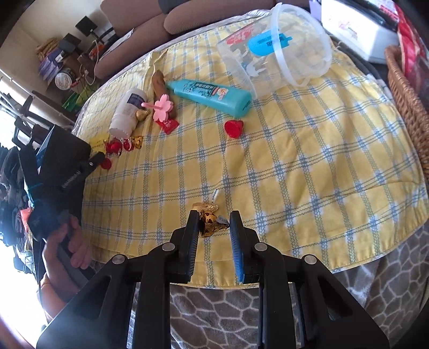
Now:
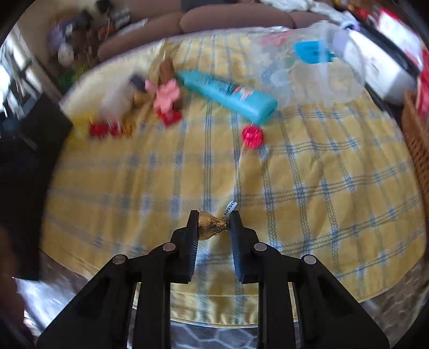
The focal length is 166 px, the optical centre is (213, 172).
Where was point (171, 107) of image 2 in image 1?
[167, 118]
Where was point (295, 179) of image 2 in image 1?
[273, 158]
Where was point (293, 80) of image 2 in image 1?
[269, 66]
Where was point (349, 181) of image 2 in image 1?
[326, 152]
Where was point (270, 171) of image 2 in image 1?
[252, 155]
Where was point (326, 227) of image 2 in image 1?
[306, 196]
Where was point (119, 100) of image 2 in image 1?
[124, 120]
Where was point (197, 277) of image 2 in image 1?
[203, 246]
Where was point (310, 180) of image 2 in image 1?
[287, 157]
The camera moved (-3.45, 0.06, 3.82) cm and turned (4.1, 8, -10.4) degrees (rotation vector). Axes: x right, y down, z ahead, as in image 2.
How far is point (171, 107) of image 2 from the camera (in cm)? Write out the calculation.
Match in image 1: (167, 118)
Lens distortion: too large to triangulate
Depth by eye ≈ 19.4 cm
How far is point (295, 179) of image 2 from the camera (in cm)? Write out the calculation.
Match in image 1: (273, 158)
Lens distortion: too large to triangulate
Depth by eye ≈ 14.1 cm
